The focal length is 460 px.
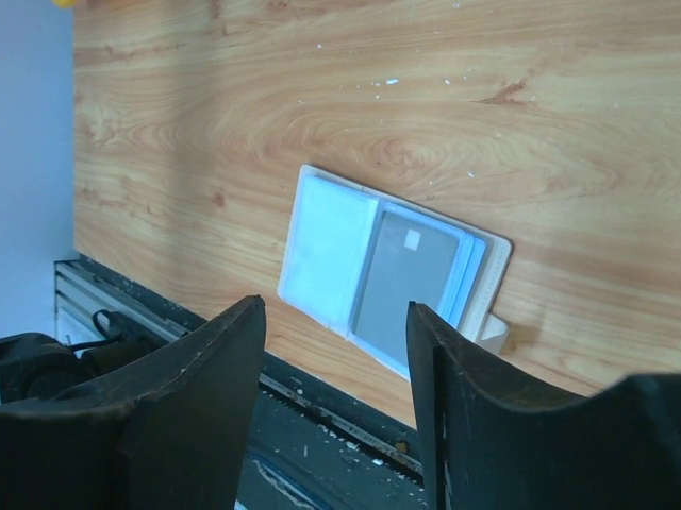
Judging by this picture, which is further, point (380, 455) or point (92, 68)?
point (92, 68)

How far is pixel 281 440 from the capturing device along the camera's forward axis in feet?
1.228

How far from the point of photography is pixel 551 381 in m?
0.228

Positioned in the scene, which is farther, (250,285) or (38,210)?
(38,210)

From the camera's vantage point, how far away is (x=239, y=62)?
0.372 metres

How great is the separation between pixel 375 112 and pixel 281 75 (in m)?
0.096

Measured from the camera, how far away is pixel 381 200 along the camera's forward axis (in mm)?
281

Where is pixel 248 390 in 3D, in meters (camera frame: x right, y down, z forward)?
(-0.024, 0.035, 0.120)

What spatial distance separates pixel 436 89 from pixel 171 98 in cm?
29.5

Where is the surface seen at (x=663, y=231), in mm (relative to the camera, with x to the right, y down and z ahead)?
(139, -10, 191)

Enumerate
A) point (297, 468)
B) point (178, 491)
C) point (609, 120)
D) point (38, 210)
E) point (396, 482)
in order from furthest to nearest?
1. point (38, 210)
2. point (297, 468)
3. point (396, 482)
4. point (609, 120)
5. point (178, 491)

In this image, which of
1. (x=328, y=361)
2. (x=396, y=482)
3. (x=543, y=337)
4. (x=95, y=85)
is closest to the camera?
(x=543, y=337)

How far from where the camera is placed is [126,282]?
0.549 meters

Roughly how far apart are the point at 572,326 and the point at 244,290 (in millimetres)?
261

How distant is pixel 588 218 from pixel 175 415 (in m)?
0.203

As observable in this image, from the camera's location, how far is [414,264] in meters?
0.265

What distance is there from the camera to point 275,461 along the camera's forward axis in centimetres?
38.1

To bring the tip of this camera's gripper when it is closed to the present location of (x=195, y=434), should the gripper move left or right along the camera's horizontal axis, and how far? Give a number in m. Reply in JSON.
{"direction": "left", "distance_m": 0.024}

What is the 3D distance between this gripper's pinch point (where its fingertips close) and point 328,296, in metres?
0.159

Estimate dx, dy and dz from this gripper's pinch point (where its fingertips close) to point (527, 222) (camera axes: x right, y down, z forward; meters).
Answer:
(0.097, -0.034, 0.080)

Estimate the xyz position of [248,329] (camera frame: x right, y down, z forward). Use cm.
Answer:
(-2.4, 2.0, 12.2)

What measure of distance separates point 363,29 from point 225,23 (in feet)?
0.503

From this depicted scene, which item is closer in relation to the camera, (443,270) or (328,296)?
(443,270)

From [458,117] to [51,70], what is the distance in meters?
0.615

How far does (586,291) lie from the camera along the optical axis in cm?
21.4

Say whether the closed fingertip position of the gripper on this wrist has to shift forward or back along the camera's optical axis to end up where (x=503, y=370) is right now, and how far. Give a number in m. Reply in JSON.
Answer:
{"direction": "back", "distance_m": 0.064}

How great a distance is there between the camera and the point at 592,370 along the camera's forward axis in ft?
0.704
